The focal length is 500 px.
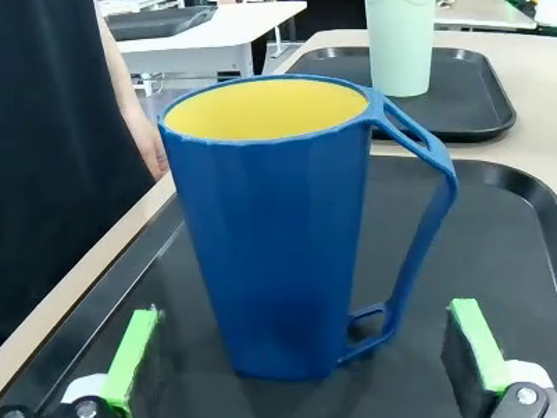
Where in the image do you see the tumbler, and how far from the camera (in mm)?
(399,17), 491 mm

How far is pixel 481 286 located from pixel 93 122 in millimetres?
327

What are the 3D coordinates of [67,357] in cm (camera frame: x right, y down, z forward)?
(-10.4, 7.4, 22.6)

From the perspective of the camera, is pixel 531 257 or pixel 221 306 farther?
pixel 531 257

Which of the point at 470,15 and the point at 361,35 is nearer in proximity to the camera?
the point at 361,35

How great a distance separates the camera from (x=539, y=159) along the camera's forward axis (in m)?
0.381

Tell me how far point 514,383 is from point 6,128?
0.349 metres

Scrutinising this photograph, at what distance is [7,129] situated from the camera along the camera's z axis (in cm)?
32.4

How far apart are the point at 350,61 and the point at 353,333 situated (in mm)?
516

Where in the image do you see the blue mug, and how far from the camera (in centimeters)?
[278, 240], 16.4 centimeters

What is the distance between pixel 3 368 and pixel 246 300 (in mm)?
143

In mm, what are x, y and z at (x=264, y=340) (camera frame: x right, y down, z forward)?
(-6, 52, 193)

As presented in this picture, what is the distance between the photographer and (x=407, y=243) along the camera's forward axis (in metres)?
0.291

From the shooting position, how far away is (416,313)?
0.238 meters

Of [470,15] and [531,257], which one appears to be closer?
[531,257]

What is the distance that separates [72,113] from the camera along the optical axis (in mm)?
378

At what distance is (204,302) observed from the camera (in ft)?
0.854

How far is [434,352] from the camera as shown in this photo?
0.706 feet

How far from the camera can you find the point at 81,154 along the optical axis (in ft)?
1.282
